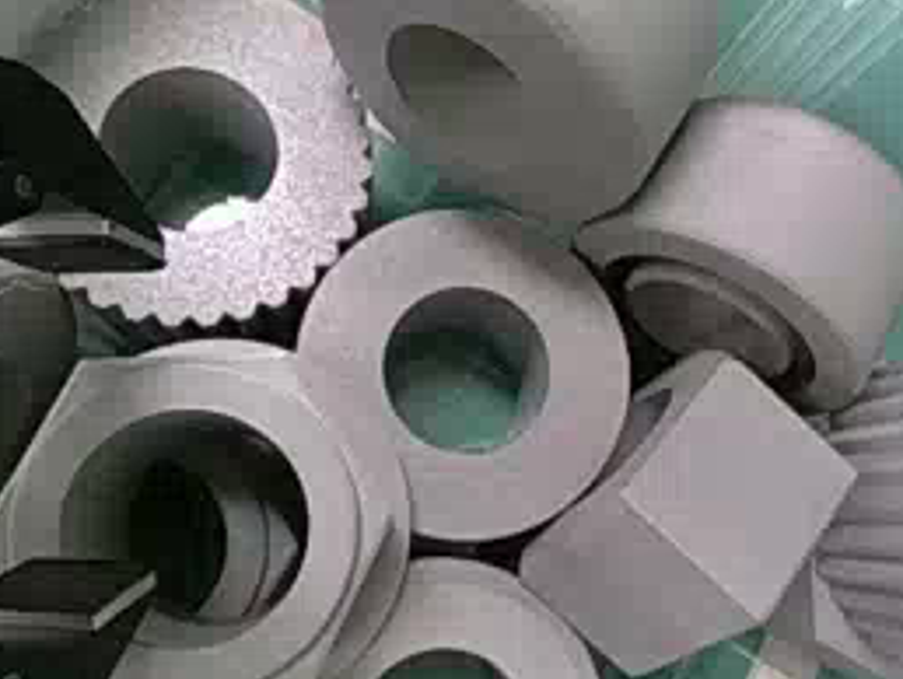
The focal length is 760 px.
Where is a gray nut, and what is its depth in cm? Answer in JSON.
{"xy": [666, 561], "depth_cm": 19.1}
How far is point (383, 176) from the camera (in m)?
0.280
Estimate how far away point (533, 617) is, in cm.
21.6
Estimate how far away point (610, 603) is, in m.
0.209
